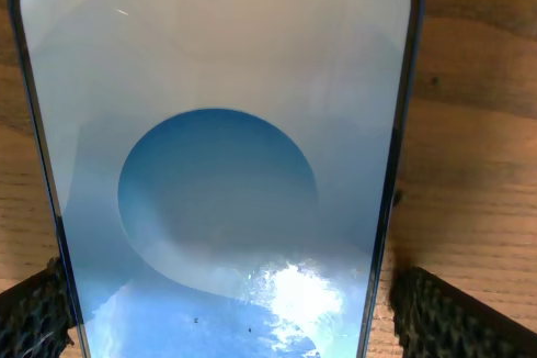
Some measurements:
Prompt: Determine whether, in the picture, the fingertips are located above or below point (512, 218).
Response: below

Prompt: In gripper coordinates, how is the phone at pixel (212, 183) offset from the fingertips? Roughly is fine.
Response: left 0.00 meters, then up 0.03 meters, then back 0.00 meters

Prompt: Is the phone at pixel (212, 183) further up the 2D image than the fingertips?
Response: yes

